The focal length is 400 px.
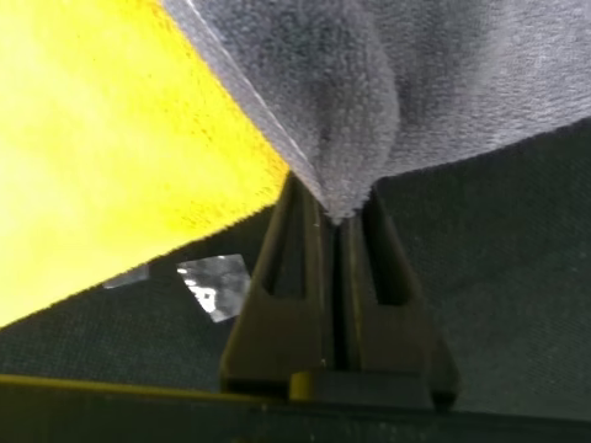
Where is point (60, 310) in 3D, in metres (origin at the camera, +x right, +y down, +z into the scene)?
(-0.069, 0.026, 0.114)

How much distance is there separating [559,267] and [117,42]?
0.17 meters

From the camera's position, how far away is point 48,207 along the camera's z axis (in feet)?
0.34

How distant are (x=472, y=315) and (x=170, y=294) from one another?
0.372 feet

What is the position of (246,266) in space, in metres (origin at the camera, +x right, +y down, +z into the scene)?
(-0.015, 0.014, 0.125)

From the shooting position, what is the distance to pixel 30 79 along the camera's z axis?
0.09 metres

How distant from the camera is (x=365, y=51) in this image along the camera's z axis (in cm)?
10.6

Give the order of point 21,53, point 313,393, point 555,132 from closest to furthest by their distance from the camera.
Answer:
point 313,393, point 21,53, point 555,132

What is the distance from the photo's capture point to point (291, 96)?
106mm

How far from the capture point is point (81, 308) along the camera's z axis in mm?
116

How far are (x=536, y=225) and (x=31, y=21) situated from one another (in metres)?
0.17

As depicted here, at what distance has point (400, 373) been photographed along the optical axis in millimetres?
72

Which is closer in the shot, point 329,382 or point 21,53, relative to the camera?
point 329,382

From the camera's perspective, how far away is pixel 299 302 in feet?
0.26

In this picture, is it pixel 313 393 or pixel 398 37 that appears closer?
pixel 313 393

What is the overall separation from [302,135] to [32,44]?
2.74 inches

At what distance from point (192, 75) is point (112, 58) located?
0.02m

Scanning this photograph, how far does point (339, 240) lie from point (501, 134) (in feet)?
0.26

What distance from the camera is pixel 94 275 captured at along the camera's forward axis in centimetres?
11.3

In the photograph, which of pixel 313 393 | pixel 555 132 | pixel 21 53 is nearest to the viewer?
pixel 313 393

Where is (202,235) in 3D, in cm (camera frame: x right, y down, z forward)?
(-2.8, 0.4, 11.8)

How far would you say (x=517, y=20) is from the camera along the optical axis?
4.69 inches
